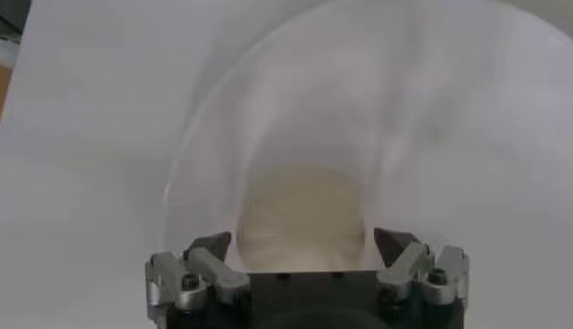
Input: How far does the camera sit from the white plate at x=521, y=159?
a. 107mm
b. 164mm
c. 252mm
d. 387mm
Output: c
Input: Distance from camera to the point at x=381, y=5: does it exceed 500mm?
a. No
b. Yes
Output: a
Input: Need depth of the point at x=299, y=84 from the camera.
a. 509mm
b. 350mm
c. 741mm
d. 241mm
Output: d
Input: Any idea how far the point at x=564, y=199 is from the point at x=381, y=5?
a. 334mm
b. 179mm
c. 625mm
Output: b
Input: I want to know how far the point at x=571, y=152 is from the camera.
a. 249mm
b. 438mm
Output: a
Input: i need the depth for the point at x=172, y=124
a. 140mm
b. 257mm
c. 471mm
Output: b
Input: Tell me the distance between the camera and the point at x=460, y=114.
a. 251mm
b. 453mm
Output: a
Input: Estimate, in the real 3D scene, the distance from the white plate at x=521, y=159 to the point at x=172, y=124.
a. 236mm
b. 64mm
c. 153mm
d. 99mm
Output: a
